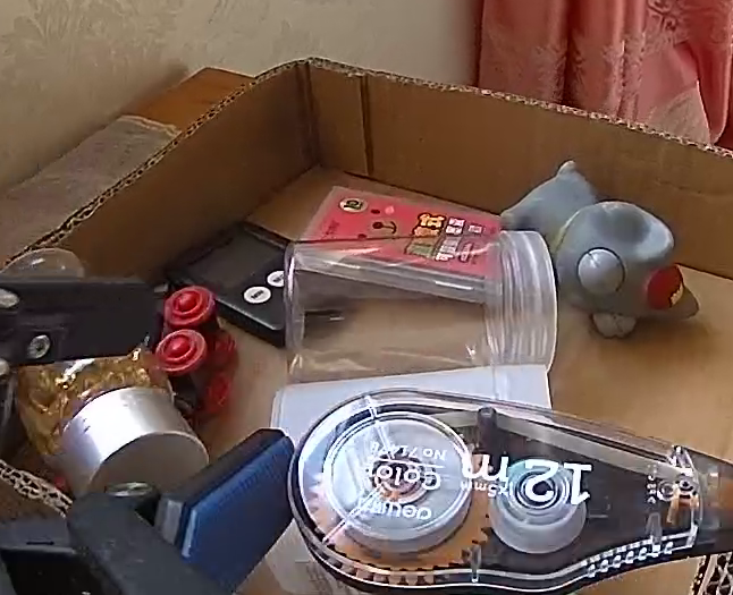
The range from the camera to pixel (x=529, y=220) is 12.8 inches.
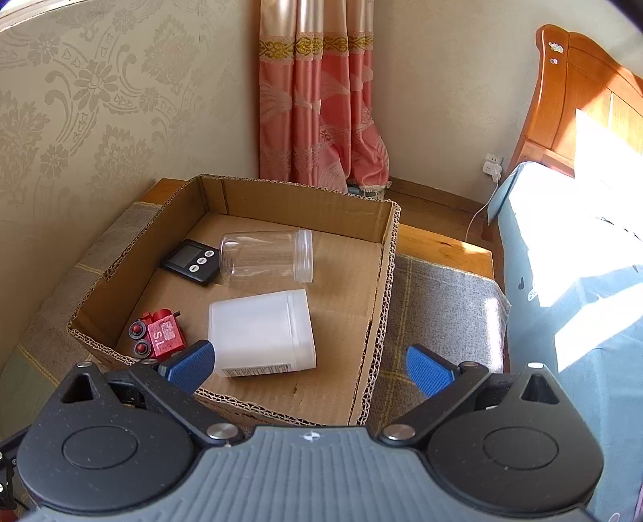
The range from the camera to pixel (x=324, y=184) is 39.2 inches.
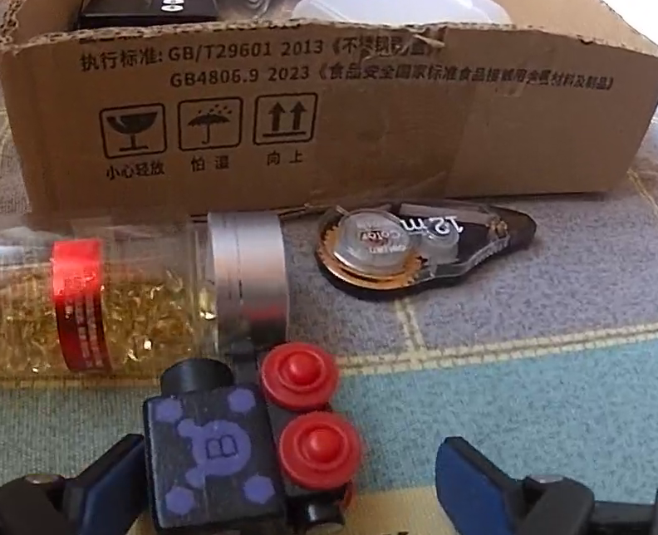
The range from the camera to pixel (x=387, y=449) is 6.7 inches.
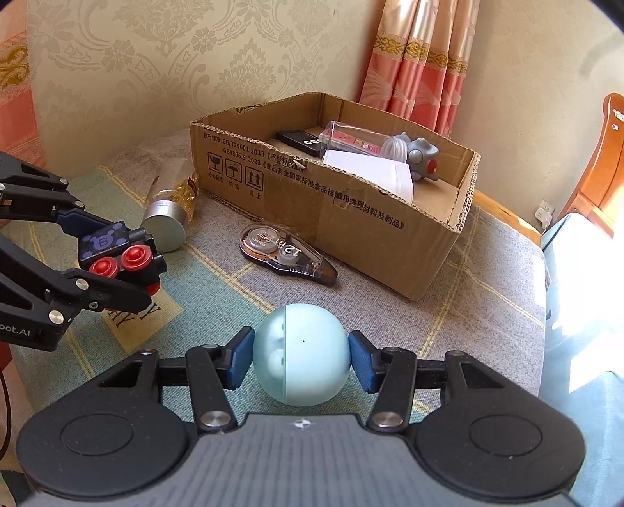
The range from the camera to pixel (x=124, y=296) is 5.3 inches.
